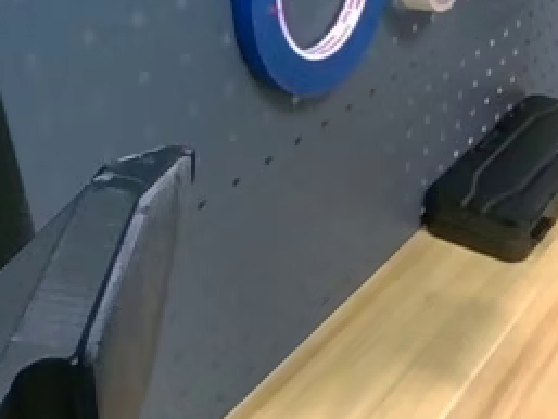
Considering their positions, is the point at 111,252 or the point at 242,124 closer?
the point at 111,252

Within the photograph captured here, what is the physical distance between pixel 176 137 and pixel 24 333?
28.1 cm

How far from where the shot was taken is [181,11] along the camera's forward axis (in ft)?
1.130

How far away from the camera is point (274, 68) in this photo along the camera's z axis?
1.258 ft

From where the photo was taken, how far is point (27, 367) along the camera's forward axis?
80 mm

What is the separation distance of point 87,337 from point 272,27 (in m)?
0.307

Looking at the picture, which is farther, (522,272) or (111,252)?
(522,272)

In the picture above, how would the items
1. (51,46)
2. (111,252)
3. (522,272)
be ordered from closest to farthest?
(111,252), (51,46), (522,272)

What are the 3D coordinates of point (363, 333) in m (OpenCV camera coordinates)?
(0.051, 0.075, 0.520)

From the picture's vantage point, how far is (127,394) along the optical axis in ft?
0.320

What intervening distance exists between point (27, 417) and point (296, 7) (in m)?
0.338

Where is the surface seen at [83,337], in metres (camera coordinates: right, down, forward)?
(-0.018, 0.012, 0.084)

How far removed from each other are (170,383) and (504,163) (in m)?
0.319

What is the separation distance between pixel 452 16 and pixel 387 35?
86mm

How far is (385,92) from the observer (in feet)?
1.614

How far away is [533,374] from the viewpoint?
473 millimetres

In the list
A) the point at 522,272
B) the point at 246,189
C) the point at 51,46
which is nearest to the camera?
the point at 51,46

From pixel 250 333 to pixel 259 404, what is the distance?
0.048 metres

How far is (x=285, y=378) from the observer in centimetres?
49.2

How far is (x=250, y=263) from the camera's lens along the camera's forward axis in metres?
0.429

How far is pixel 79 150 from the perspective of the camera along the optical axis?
32.0 centimetres

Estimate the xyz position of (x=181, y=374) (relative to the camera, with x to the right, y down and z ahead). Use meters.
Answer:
(-0.045, 0.077, 0.412)

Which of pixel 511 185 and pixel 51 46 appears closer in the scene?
pixel 51 46
